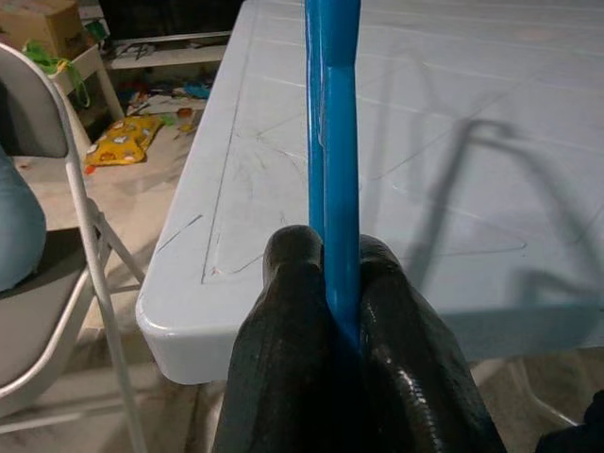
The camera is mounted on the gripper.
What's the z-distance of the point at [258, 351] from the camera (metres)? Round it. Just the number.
0.06

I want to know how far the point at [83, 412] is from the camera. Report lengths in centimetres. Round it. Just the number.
77

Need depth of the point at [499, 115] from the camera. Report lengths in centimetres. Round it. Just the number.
29

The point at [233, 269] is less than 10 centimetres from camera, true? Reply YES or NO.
NO.

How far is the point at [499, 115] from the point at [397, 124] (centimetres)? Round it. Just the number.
8

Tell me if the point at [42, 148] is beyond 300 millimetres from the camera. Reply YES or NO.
YES.

